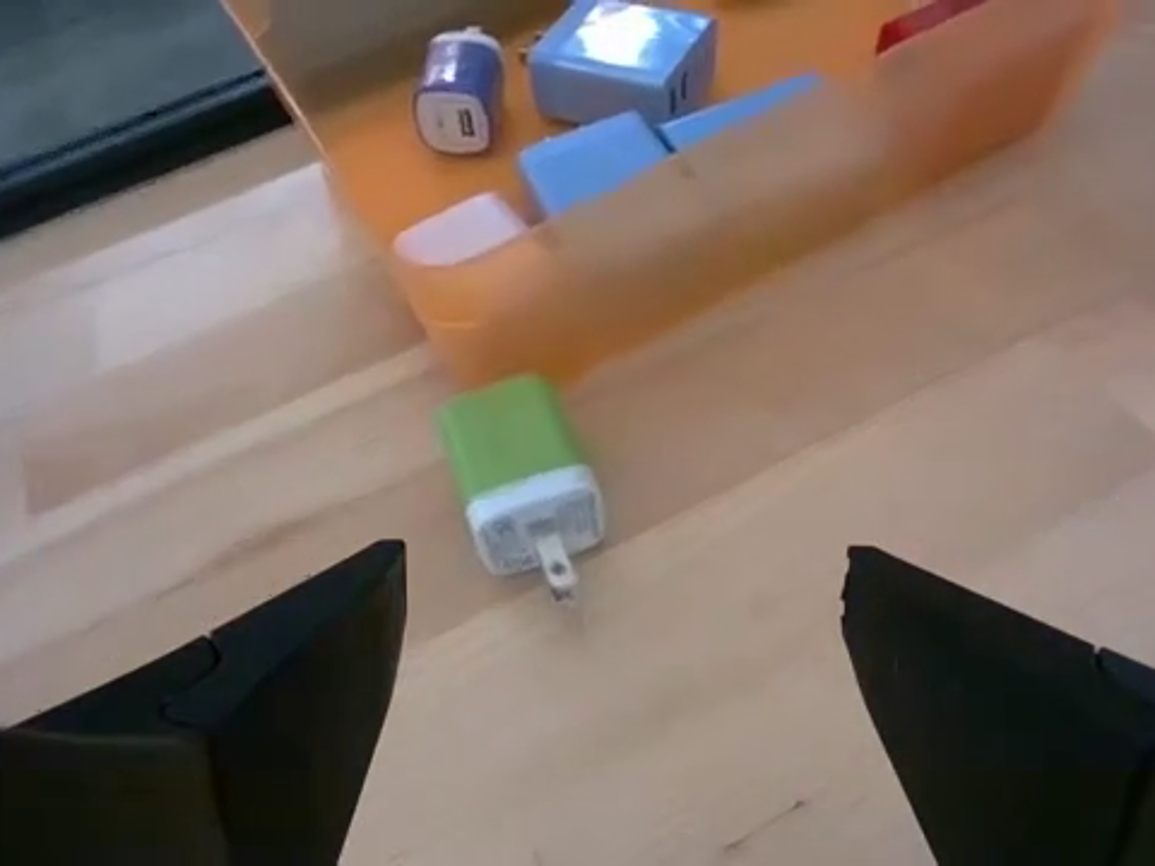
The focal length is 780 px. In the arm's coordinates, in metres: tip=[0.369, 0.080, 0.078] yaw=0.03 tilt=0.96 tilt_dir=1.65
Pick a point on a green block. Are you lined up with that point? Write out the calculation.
Green block: pixel (506, 431)
Going straight down, the gripper lands at: (625, 735)
Error right in the image ~ -0.024 m
Error up in the image ~ 0.065 m
Image right, in the arm's axes = (cos(yaw), sin(yaw)) = (cos(0.03), sin(0.03)) = (1.000, 0.030)
Image up, in the arm's axes = (-sin(yaw), cos(yaw)) = (-0.030, 1.000)
Move = error right * image right + error up * image up = -0.024 * (1.000, 0.030) + 0.065 * (-0.030, 1.000) = (-0.026, 0.064) m
New position = tip + move = (0.369, 0.080) + (-0.026, 0.064) = (0.343, 0.144) m
Distance to move = sqrt((-0.026)**2 + 0.064**2) = 0.069 m
Lined up (within 0.02 m)? 0.069 >= 0.02, so no
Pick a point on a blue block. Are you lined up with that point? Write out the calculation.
Blue block: pixel (585, 159)
Going straight down, the gripper lands at: (625, 735)
Error right in the image ~ -0.002 m
Error up in the image ~ 0.168 m
Image right, in the arm's axes = (cos(yaw), sin(yaw)) = (cos(0.03), sin(0.03)) = (1.000, 0.030)
Image up, in the arm's axes = (-sin(yaw), cos(yaw)) = (-0.030, 1.000)
Move = error right * image right + error up * image up = -0.002 * (1.000, 0.030) + 0.168 * (-0.030, 1.000) = (-0.007, 0.168) m
New position = tip + move = (0.369, 0.080) + (-0.007, 0.168) = (0.362, 0.248) m
Distance to move = sqrt((-0.007)**2 + 0.168**2) = 0.168 m
Lined up (within 0.02 m)? 0.168 >= 0.02, so no
